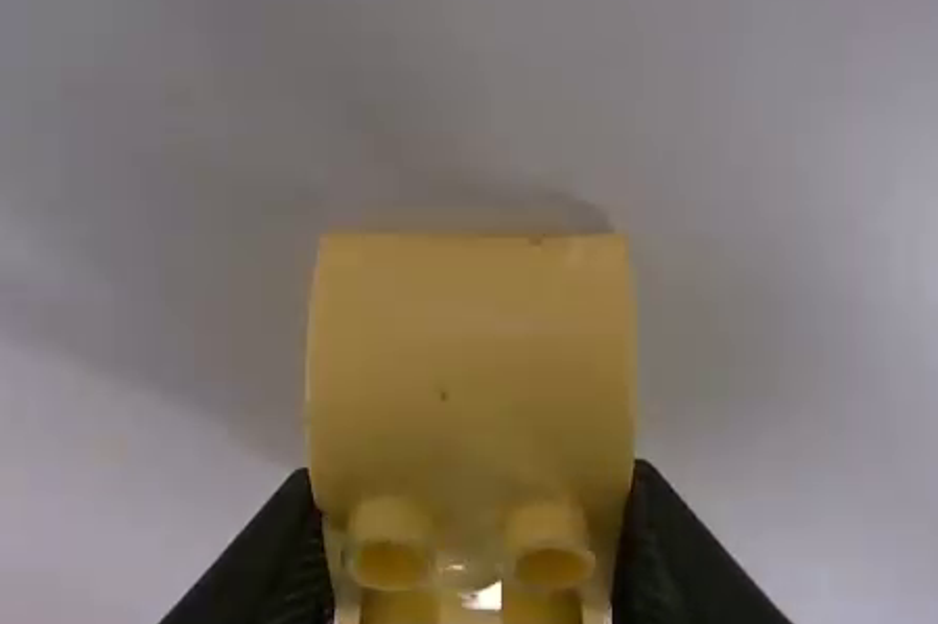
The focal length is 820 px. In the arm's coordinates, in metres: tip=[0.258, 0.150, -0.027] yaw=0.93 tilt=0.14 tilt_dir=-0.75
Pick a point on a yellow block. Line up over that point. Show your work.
Yellow block: pixel (469, 408)
Going straight down, the gripper lands at: (470, 510)
Offset right in the image ≈ 0.000 m
Offset up in the image ≈ 0.024 m
Image right, in the arm's axes = (cos(yaw), sin(yaw)) = (cos(0.93), sin(0.93)) = (0.598, 0.802)
Image up, in the arm's axes = (-sin(yaw), cos(yaw)) = (-0.802, 0.598)
Move = offset right * image right + offset up * image up = 0.000 * (0.598, 0.802) + 0.024 * (-0.802, 0.598) = (-0.019, 0.014) m
Goal = tip + move = (0.258, 0.150) + (-0.019, 0.014) = (0.239, 0.164) m
Length of the move = sqrt((-0.019)^2 + 0.014^2) = 0.024 m
Lined up to begin with (within 0.02 m)? 0.024 >= 0.02, so no
